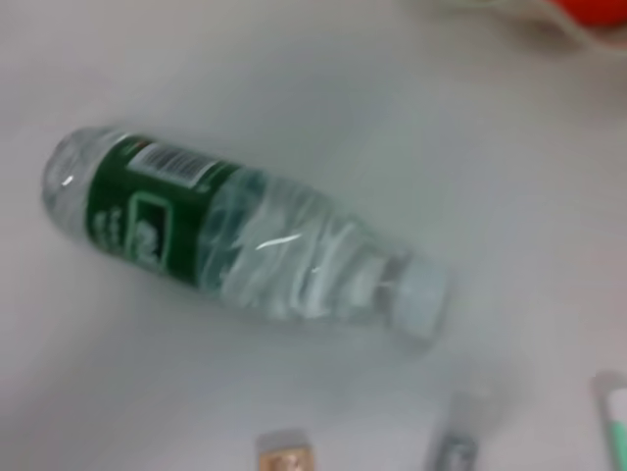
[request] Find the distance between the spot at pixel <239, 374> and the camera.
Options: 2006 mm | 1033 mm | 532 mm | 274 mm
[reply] 274 mm
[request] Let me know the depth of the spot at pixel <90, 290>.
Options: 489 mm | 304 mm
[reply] 304 mm
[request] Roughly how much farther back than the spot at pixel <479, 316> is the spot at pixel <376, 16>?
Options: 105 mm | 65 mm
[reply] 65 mm
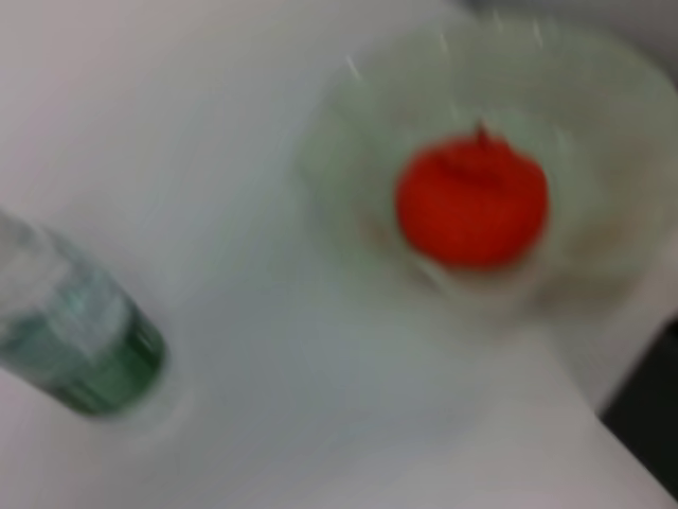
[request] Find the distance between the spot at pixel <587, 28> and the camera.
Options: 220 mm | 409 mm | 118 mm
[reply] 409 mm
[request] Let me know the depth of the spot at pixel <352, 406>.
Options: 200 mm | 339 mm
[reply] 339 mm
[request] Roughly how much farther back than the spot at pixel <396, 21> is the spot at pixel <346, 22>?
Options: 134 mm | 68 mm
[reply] 68 mm
